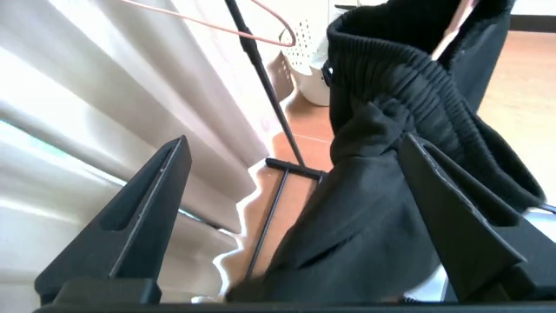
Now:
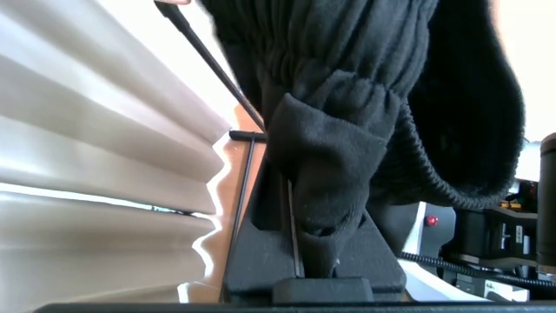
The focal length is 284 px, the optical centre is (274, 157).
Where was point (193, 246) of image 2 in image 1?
[213, 261]
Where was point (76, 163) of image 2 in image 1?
[142, 161]
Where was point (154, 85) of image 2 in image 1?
[214, 106]
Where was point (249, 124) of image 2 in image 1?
[286, 154]
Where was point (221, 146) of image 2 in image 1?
[256, 171]
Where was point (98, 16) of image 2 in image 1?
[188, 44]
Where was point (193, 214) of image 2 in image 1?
[220, 230]
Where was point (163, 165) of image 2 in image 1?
[205, 178]
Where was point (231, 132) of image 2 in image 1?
[267, 159]
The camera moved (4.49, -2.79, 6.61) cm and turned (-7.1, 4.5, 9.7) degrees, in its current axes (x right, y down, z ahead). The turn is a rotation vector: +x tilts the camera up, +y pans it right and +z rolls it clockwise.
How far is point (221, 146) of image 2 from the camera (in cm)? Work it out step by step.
Same point in image 1: (256, 171)
Lens distortion: small
Without the rotation = (256, 171) rotated by (7.1, -4.5, -9.7) degrees = (233, 141)
Parallax in x = 233 − 221 = 12 px
Pixels from centre = 233 − 274 = -41 px
Depth = (focal length × move right − pixels from centre × move ahead) ÷ parallax = (284 × 4.49 − (-41) × 6.61) ÷ 12 = (1275.16 − (-271.01)) ÷ 12 = 1546.17 ÷ 12 = 128.8 cm
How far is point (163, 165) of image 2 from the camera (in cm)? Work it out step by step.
Same point in image 1: (205, 178)
Lens distortion: small
Without the rotation = (205, 178) rotated by (7.1, -4.5, -9.7) degrees = (183, 156)
Parallax in x = 183 − 163 = 20 px
Pixels from centre = 183 − 274 = -91 px
Depth = (focal length × move right − pixels from centre × move ahead) ÷ parallax = (284 × 4.49 − (-91) × 6.61) ÷ 20 = (1275.16 − (-601.51)) ÷ 20 = 1876.67 ÷ 20 = 93.8 cm
